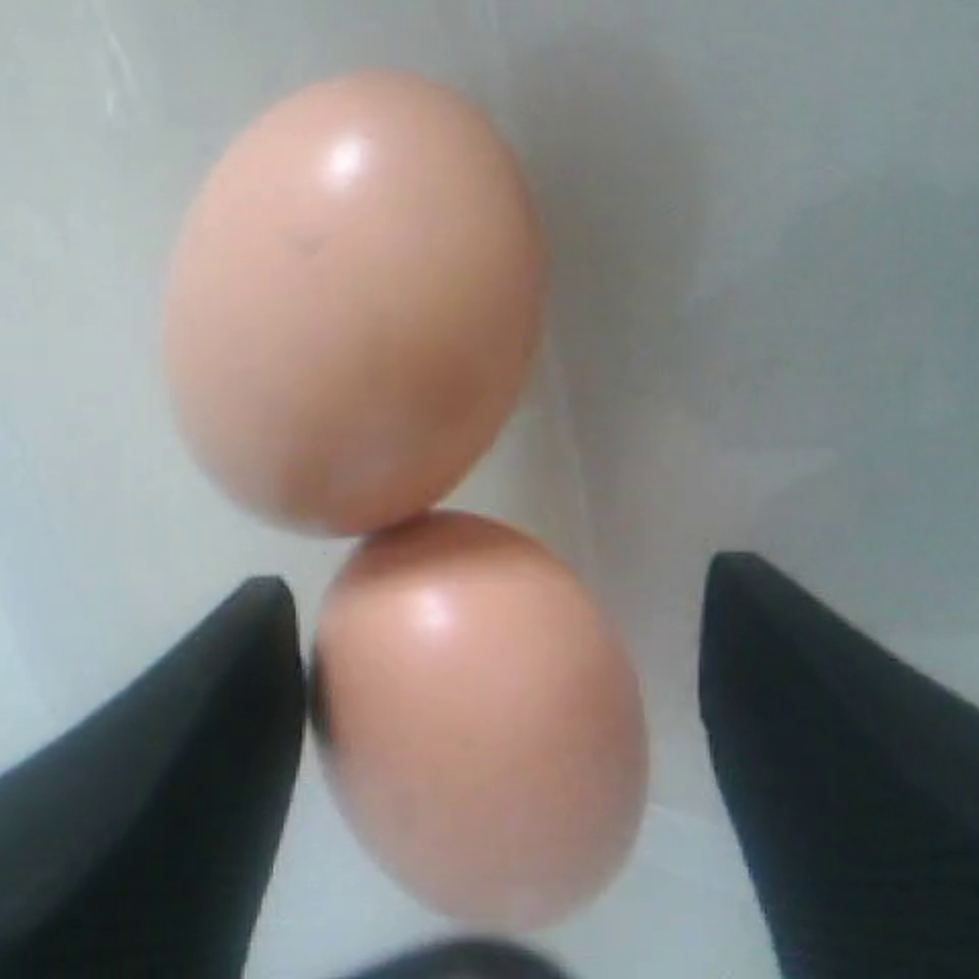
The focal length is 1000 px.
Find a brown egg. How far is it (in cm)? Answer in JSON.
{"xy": [355, 296], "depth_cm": 9.7}
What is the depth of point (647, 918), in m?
0.184
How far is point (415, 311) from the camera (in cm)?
9.8
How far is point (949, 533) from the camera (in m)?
0.125
